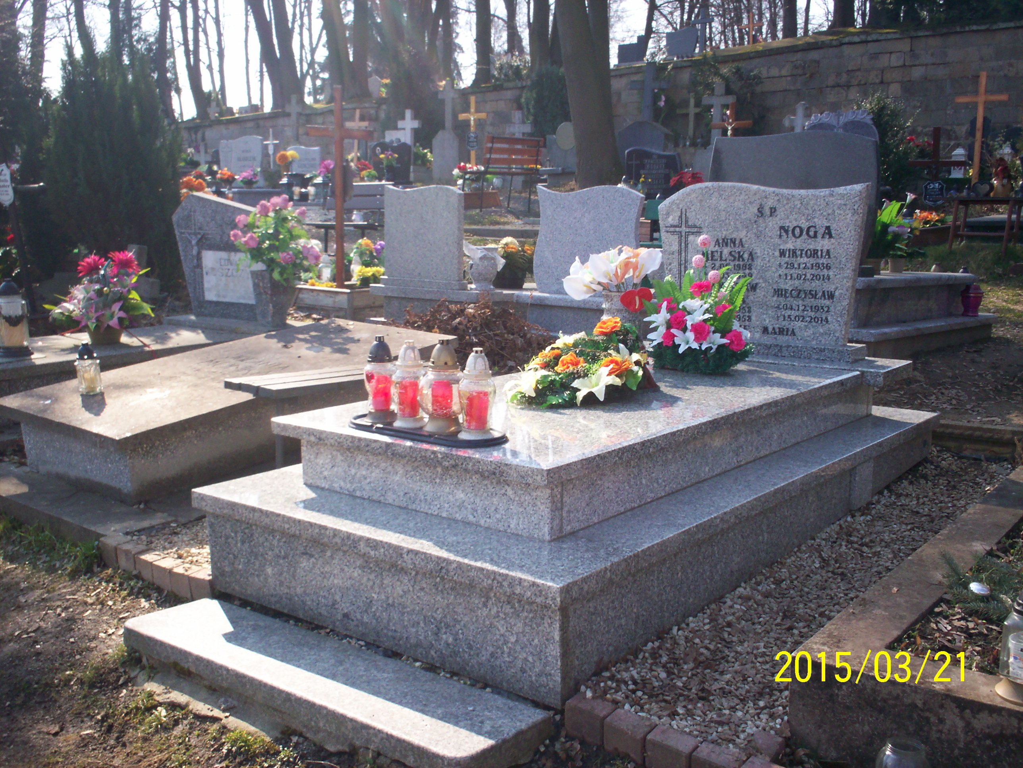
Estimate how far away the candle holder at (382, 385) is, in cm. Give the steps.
Edge pixels: (379, 335), (380, 423)
Real size ≈ 25.3 cm
Size in pixels = √((380 - 379)² + (423 - 335)²) = 88 px
Focal length ≈ 1060 px
Depth = focal length · real size / size in pixels = 1060 · 25.3 / 88 = 304.8 cm
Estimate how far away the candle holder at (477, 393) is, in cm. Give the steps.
Edge pixels: (477, 347), (477, 439)
Real size ≈ 23.1 cm
Size in pixels = 439 - 347 = 92 px
Depth = focal length · real size / size in pixels = 1060 · 23.1 / 92 = 266.2 cm
